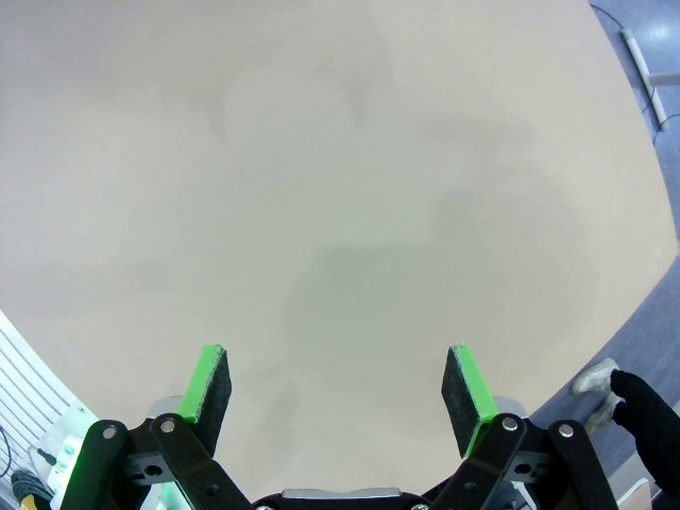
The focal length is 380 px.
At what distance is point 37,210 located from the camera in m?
0.226

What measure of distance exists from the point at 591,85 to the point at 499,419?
0.333m

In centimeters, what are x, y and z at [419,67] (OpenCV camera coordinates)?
(5.6, -14.1, 24.9)

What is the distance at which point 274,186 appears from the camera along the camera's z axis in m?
0.255

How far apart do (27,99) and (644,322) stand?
7.485ft

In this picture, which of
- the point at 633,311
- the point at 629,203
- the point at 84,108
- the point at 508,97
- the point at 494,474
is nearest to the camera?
the point at 494,474

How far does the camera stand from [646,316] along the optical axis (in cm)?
152.3

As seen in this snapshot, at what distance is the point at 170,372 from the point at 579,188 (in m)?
0.384

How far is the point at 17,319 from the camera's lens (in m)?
0.242

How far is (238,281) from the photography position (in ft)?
0.879

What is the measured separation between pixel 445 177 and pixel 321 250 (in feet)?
0.349

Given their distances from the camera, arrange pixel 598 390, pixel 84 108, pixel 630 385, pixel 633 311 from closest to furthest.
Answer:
pixel 84 108, pixel 633 311, pixel 630 385, pixel 598 390

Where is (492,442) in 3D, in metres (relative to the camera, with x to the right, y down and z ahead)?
(0.037, 0.043, 0.081)

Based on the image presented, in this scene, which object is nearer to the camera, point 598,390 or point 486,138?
point 486,138

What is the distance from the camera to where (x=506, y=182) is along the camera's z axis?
28.3 centimetres

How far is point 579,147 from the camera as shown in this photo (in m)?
0.287

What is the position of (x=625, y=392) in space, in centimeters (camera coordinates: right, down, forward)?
(131.1, 59.7, 136.0)

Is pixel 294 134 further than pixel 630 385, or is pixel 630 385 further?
pixel 630 385

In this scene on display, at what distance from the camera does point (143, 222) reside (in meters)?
0.245

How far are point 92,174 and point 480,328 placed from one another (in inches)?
13.05

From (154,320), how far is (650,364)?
95.03 inches

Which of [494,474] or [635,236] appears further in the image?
[635,236]

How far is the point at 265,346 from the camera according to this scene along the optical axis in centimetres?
28.4
